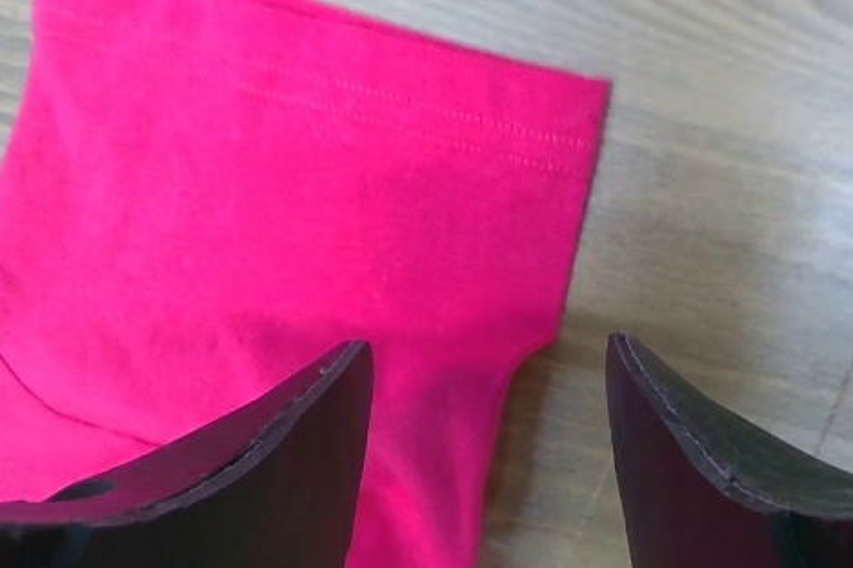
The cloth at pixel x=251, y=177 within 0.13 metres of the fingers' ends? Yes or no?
yes
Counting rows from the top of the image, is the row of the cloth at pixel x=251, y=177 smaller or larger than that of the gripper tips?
smaller
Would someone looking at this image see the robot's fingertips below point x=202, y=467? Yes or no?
no
